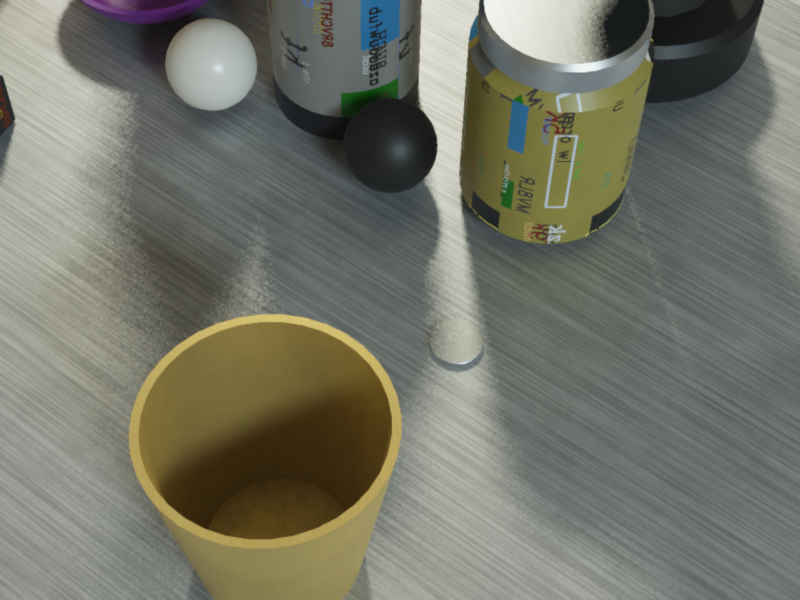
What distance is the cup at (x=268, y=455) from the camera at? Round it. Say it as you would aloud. Fifty-two centimetres
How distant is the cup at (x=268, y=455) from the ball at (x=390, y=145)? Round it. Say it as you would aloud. Fourteen centimetres
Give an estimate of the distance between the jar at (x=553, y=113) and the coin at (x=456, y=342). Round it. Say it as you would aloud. Ten centimetres
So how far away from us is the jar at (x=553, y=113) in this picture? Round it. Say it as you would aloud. Fifty-four centimetres
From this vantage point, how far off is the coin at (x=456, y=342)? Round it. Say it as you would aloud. Fifty-seven centimetres
